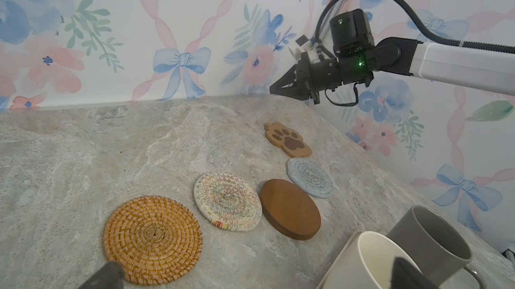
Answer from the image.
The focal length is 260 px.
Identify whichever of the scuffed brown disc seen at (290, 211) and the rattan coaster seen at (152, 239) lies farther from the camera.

scuffed brown disc

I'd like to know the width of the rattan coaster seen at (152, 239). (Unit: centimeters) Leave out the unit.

10.5

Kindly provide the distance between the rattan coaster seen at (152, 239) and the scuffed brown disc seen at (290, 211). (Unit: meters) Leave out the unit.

0.212

